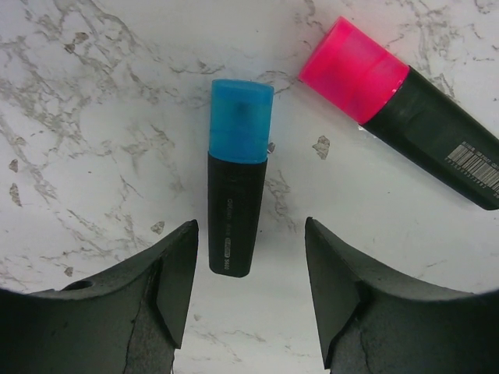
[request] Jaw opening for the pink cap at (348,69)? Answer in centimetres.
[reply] 3.3 centimetres
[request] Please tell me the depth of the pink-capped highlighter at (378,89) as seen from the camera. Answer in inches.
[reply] 4.4 inches
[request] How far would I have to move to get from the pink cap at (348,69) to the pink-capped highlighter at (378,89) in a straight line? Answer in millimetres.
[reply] 13 millimetres
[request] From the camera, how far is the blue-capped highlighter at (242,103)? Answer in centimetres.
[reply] 11.7 centimetres
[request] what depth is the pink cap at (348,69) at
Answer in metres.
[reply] 0.110 metres
